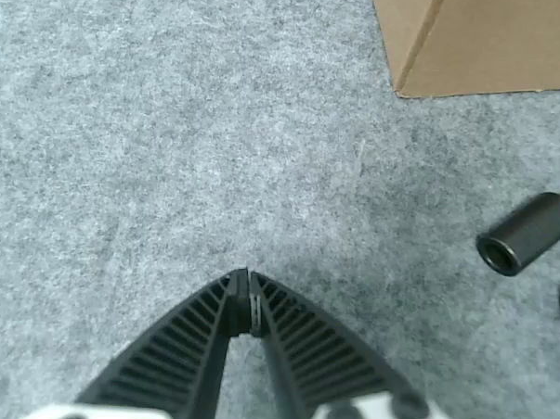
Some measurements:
what is the distance from camera to point x=85, y=27 minus the distance to the sleeve seen at x=527, y=233
4.7cm
What's the range from the camera to point x=359, y=203?
17.5cm
Give me the range from the camera to point x=544, y=199.
16.3cm
Quick one: depth of point x=541, y=265?
16.8cm
From this vantage point, how far off is point x=493, y=374?
15.3cm
